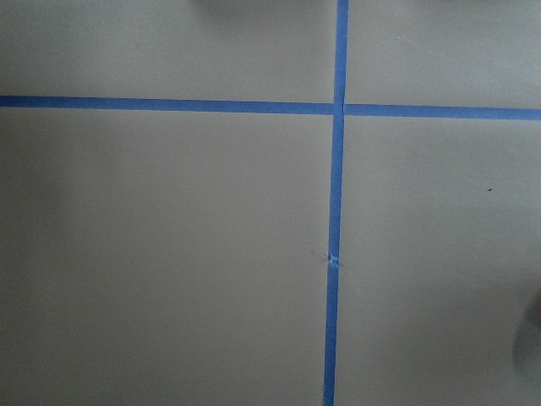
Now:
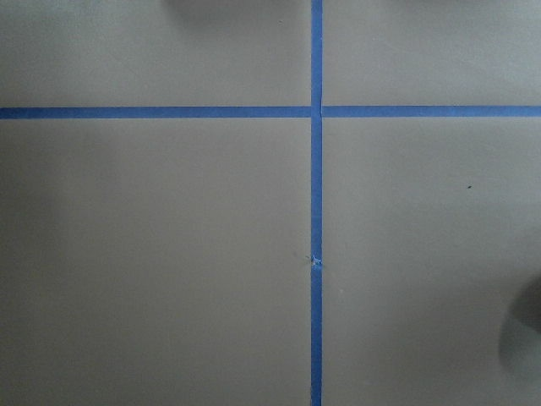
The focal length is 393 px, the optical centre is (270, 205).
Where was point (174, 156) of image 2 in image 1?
[194, 150]
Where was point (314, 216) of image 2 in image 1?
[333, 214]
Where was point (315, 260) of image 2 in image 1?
[332, 258]
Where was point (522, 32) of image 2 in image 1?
out of view
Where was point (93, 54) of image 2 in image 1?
[116, 45]
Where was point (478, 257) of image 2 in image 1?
[495, 260]
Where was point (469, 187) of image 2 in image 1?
[489, 189]
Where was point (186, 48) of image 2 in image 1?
[210, 41]
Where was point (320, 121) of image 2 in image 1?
[342, 119]
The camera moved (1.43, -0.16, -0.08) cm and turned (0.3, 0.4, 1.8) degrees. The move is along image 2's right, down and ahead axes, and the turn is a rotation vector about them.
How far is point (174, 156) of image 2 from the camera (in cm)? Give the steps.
Match in image 1: (194, 150)
Lens distortion: small
With the camera's turn undone = (194, 150) rotated by (-0.3, -0.4, -1.8) degrees = (190, 154)
Shift in x = 190 - 174 = 16 px
Pixels from centre = 190 - 270 = -80 px
Depth = (focal length * move right - pixels from centre * move ahead) / shift = (393 * 1.43 - (-80) * (-0.08)) / 16 = (561.99 - 6.4) / 16 = 555.59 / 16 = 34.7 cm
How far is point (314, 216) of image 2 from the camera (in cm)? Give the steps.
Match in image 1: (333, 214)
Lens distortion: small
With the camera's turn undone = (333, 214) rotated by (-0.3, -0.4, -1.8) degrees = (330, 214)
Shift in x = 330 - 314 = 16 px
Pixels from centre = 330 - 270 = 60 px
Depth = (focal length * move right - pixels from centre * move ahead) / shift = (393 * 1.43 - 60 * (-0.08)) / 16 = (561.99 - (-4.8)) / 16 = 566.79 / 16 = 35.4 cm
